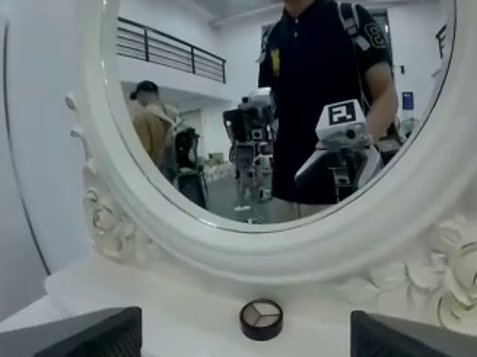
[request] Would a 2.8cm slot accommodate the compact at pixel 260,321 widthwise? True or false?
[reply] False.
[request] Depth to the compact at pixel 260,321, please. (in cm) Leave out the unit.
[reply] 24.0
